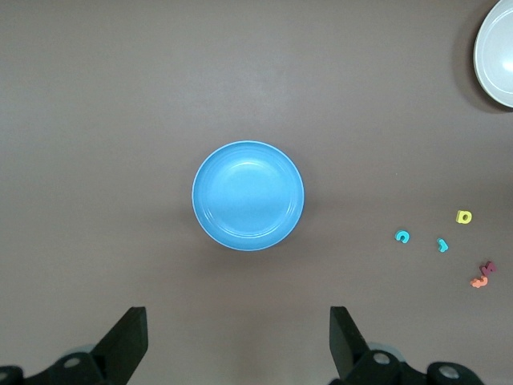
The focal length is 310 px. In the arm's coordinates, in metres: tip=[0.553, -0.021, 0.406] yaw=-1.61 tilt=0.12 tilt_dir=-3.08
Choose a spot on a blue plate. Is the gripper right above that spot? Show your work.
Blue plate: pixel (248, 192)
Going straight down, the gripper lands at: (250, 184)
Error right in the image ~ -0.002 m
Error up in the image ~ -0.013 m
Image right, in the arm's axes = (cos(yaw), sin(yaw)) = (cos(-1.61), sin(-1.61)) = (-0.039, -0.999)
Image up, in the arm's axes = (-sin(yaw), cos(yaw)) = (0.999, -0.039)
Move = error right * image right + error up * image up = -0.002 * (-0.039, -0.999) + (-0.013) * (0.999, -0.039) = (-0.013, 0.003) m
New position = tip + move = (0.553, -0.021) + (-0.013, 0.003) = (0.540, -0.018) m
Distance to move = sqrt((-0.013)**2 + 0.003**2) = 0.013 m
Lined up (within 0.02 m)? 0.013 < 0.02, so yes
